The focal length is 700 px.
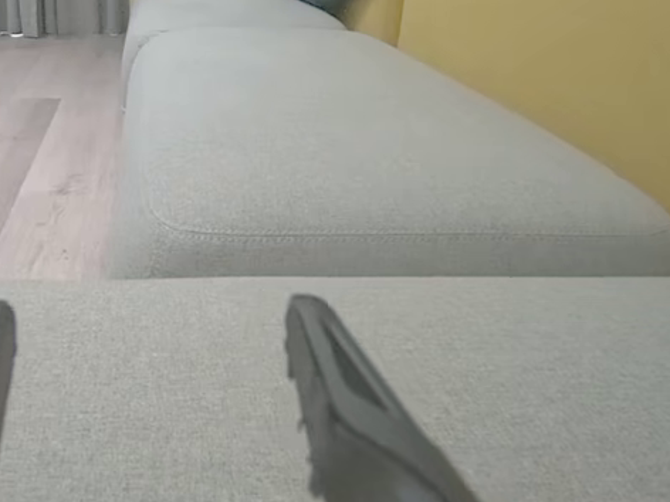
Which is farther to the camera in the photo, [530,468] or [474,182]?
[474,182]

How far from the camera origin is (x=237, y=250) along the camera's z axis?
24.96 inches

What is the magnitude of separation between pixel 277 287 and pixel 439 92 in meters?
0.697

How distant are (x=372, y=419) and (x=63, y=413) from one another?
277 mm

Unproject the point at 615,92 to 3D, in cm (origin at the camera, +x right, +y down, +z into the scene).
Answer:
(32.7, -19.1, 94.7)

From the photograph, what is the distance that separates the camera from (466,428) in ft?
1.140

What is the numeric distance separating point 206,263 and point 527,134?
502 millimetres

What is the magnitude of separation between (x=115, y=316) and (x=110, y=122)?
1.762 metres

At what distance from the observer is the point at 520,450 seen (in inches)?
13.39

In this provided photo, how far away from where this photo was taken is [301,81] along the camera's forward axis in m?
1.059

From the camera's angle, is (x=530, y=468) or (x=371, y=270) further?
(x=371, y=270)

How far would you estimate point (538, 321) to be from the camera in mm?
462

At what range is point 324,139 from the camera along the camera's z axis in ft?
2.629

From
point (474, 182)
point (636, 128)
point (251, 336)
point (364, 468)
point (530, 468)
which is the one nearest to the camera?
point (364, 468)

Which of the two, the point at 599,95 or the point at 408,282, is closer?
the point at 408,282

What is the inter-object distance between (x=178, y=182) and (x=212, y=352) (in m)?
0.355

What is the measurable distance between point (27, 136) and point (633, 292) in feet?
5.741

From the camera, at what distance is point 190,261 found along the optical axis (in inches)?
24.70

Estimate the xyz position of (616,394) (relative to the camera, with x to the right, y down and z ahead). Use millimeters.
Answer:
(136, 72, 390)

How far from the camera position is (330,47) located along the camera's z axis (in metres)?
1.379

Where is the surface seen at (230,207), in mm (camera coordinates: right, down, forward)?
(-98, -41, 662)

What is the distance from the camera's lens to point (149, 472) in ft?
0.958

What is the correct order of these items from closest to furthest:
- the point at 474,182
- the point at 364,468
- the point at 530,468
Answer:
the point at 364,468, the point at 530,468, the point at 474,182
